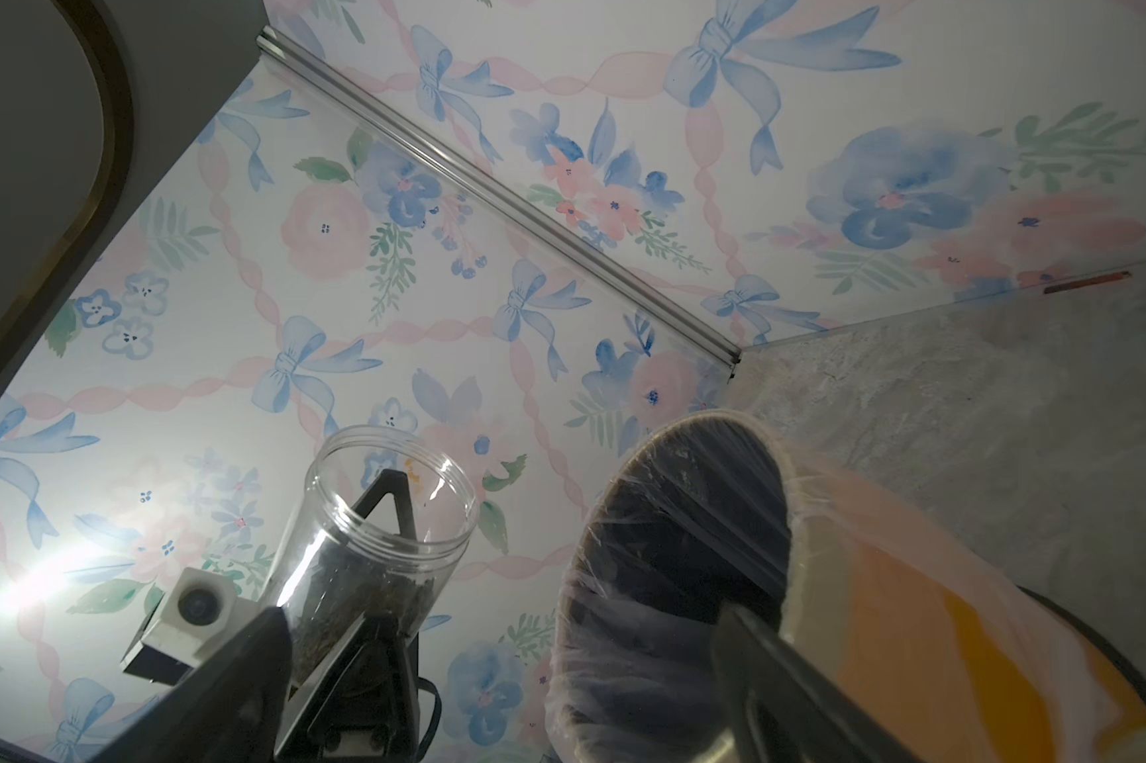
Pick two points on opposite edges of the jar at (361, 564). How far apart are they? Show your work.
True size ≈ 7.7 cm
Endpoints: (288, 524), (432, 604)
Apparent size = √((432 - 288)² + (604 - 524)²) = 165 px
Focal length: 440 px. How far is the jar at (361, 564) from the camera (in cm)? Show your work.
Distance from the camera = focal length · true size / apparent size = 440 · 7.7 / 165 = 20.5 cm
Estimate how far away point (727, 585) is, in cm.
39.7
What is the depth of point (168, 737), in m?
0.062
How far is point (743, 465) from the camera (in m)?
0.317
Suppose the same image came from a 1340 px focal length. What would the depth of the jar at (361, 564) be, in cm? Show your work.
Distance from the camera = focal length · true size / apparent size = 1340 · 7.7 / 165 = 62.5 cm
